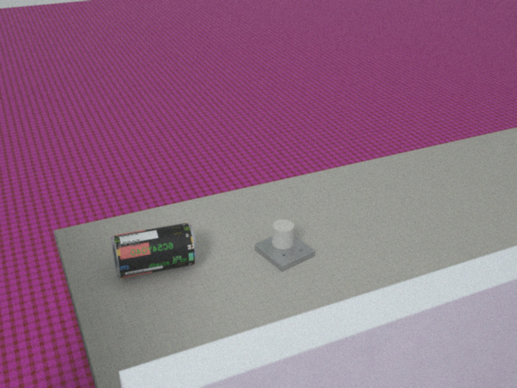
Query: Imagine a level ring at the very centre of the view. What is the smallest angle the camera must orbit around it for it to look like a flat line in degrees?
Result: 31
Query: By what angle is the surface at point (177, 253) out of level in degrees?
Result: 72
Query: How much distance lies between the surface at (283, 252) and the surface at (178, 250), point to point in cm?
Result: 16.9
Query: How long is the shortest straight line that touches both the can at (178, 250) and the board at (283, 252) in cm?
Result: 9.9
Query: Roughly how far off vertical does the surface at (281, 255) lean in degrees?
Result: 89
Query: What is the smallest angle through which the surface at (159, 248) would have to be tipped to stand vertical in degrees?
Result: 39
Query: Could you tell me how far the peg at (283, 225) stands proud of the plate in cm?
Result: 3.5
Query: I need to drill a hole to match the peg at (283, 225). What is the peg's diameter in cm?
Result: 3.4
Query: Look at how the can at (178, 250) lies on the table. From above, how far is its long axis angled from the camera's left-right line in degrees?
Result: 18
